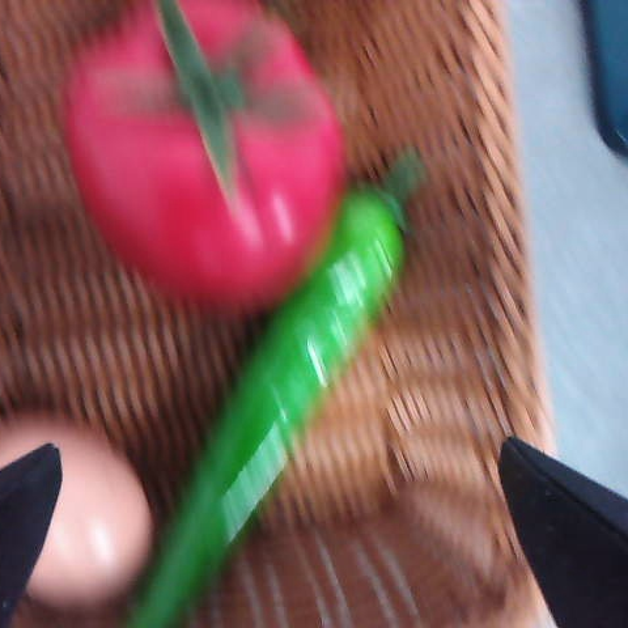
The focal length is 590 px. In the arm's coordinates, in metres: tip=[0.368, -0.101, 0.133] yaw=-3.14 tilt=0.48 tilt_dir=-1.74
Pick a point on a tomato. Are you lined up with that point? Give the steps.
Tomato: at (204, 145)
Going straight down, the gripper lands at: (267, 431)
Error right in the picture: about -0.018 m
Error up in the picture: about 0.072 m
Picture right, in the arm's axes = (cos(yaw), sin(yaw)) = (cos(-3.14), sin(-3.14)) = (-1.000, -0.002)
Picture up, in the arm's axes = (-sin(yaw), cos(yaw)) = (0.002, -1.000)
Move = error right * picture right + error up * picture up = -0.018 * (-1.000, -0.002) + 0.072 * (0.002, -1.000) = (0.018, -0.072) m
Target = tip + move = (0.368, -0.101) + (0.018, -0.072) = (0.386, -0.173) m
Length of the move = sqrt(0.018^2 + (-0.072)^2) = 0.074 m
Lined up (within 0.02 m)? 0.074 >= 0.02, so no
